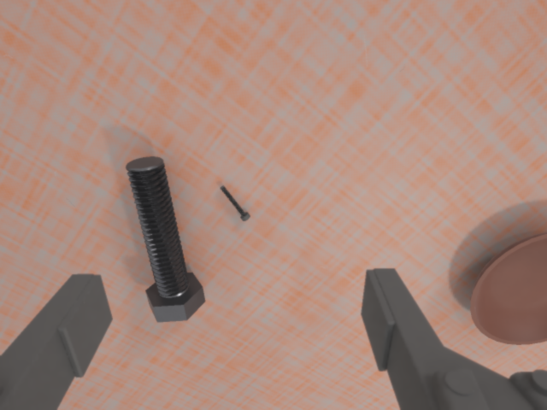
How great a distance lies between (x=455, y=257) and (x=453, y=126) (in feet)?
0.295

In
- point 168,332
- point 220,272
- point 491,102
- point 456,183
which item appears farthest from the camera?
point 168,332

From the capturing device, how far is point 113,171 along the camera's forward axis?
0.690 ft

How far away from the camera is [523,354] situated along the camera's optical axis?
28.7 centimetres

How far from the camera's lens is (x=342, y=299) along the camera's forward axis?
0.257 m

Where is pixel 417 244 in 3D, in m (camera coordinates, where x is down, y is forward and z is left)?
(0.026, 0.238, -0.093)

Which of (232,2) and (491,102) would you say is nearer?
(232,2)

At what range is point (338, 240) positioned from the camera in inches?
9.26

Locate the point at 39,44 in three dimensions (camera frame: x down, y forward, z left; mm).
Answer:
(-78, 180, 114)

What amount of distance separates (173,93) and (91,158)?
61 millimetres

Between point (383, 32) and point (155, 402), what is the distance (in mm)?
312

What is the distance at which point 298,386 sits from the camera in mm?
297

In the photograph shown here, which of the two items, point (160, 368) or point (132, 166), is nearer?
point (132, 166)

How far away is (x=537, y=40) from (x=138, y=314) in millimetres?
287

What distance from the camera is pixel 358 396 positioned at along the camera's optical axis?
1.000ft

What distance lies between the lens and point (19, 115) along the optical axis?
0.195 m

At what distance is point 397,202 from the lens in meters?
0.224

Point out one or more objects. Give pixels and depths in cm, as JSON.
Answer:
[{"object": "bolt", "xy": [237, 206], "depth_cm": 21.8}, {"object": "bowl", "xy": [514, 294], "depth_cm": 25.4}]
